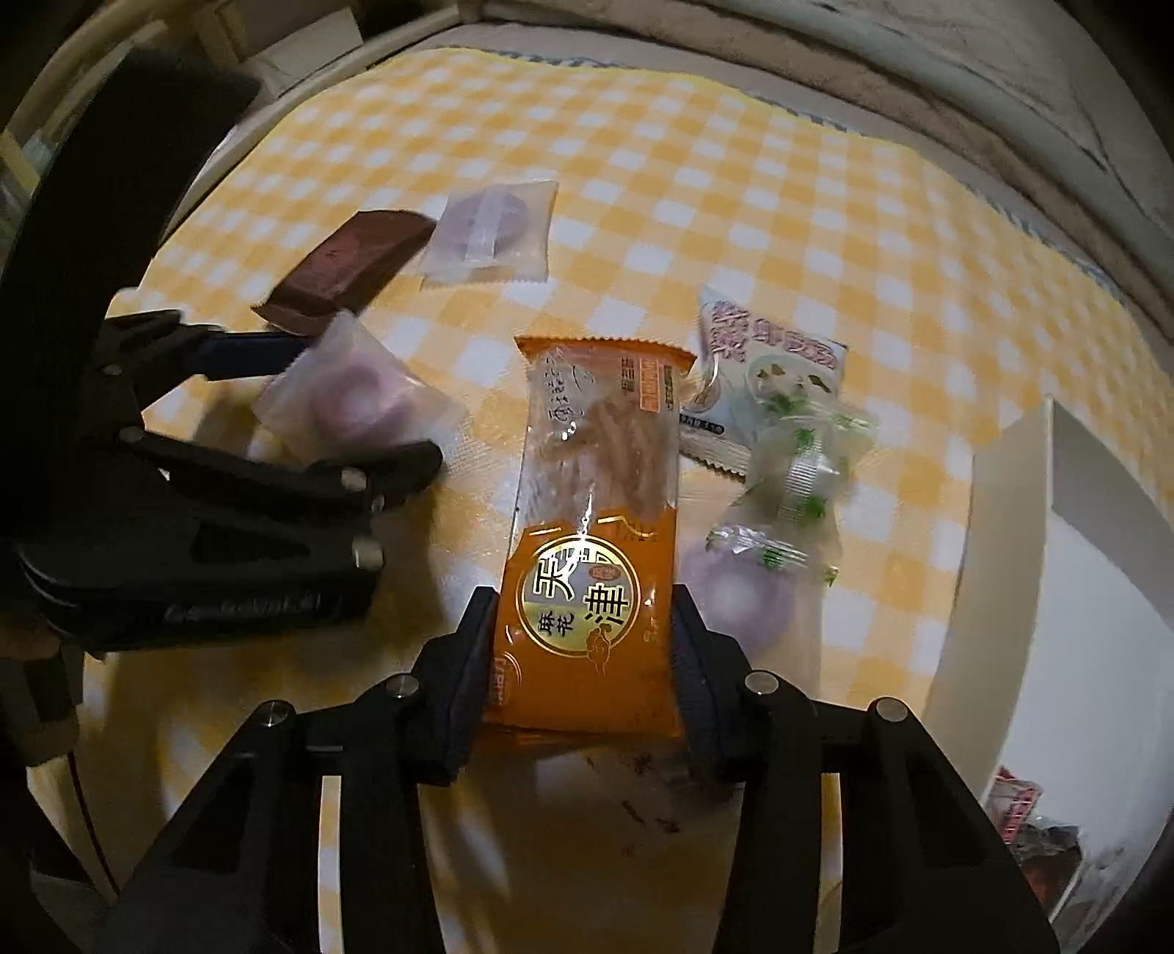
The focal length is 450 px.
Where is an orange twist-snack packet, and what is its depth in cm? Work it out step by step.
Location: (594, 557)
Edge pixels: (512, 532), (674, 539)
Span in the image = √((674 − 512)² + (539 − 532)²) = 162 px
Real span ≈ 4.3 cm
Depth = focal length × real span / span in the image = 450 × 4.3 / 162 = 11.9 cm
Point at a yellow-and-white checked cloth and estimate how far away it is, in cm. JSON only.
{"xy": [734, 183], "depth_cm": 19.5}
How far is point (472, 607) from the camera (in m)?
0.105
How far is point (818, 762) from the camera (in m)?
0.055
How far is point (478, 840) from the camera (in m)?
0.107
